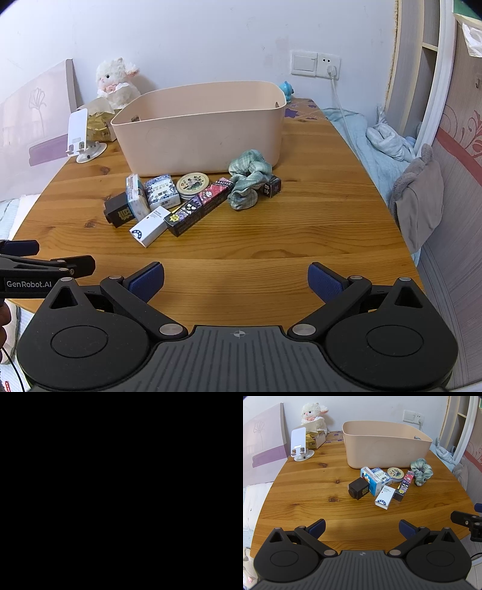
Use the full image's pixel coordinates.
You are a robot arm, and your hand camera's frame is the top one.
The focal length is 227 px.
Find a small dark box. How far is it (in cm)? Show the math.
Pixel: (273, 187)
Opposite edges: (265, 195), (280, 179)
Size in pixels = √((280 − 265)² + (195 − 179)²) = 22 px
Actual size ≈ 3.3 cm
Depth = focal length × actual size / size in pixels = 227 × 3.3 / 22 = 34.0 cm
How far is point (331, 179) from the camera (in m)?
0.371
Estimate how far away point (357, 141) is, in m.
0.586
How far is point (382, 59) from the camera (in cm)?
54.5
